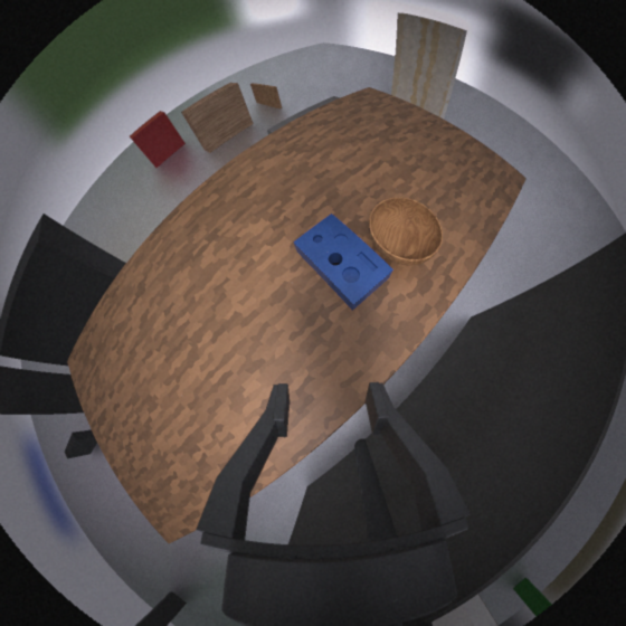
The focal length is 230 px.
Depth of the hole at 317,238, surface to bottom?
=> 0.3 inches
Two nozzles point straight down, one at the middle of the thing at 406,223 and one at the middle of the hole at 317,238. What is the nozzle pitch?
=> 5.8 inches
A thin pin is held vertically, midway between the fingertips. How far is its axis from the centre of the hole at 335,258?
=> 7.0 inches
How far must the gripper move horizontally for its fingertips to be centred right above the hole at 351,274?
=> 6.0 inches
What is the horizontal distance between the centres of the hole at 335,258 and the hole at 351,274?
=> 1.4 inches
